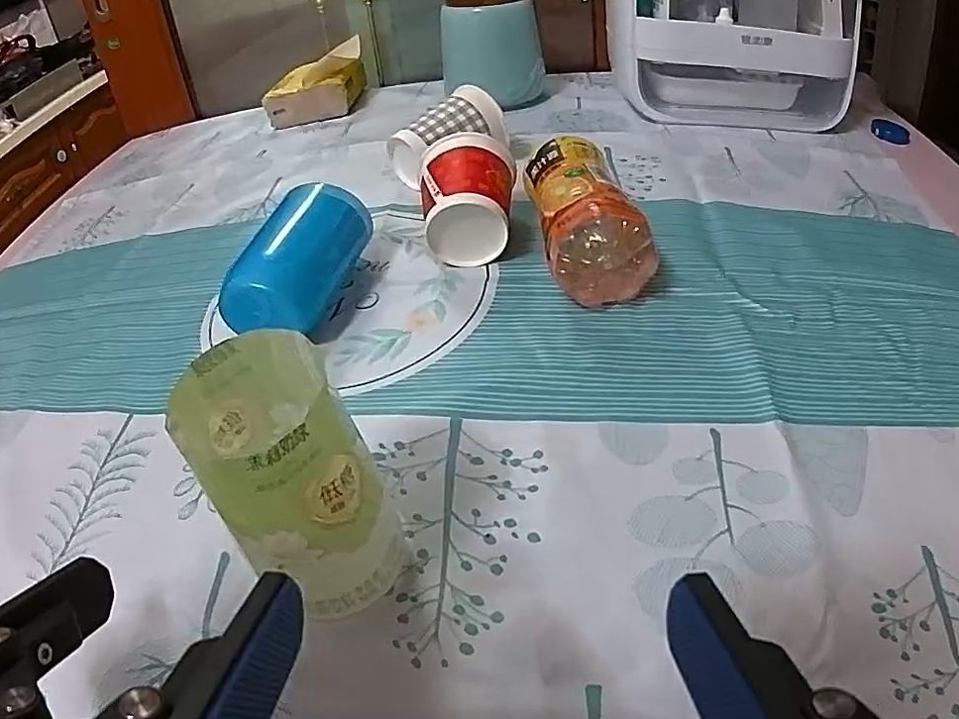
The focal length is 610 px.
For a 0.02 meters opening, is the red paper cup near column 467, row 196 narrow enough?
No
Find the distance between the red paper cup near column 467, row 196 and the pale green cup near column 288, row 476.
About 0.242 meters
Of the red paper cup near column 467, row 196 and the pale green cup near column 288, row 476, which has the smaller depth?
The pale green cup
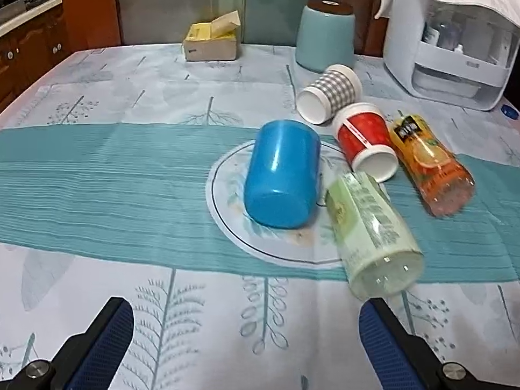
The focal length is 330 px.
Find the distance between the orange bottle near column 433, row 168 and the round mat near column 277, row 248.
About 0.193 meters
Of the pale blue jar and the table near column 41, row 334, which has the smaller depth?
The table
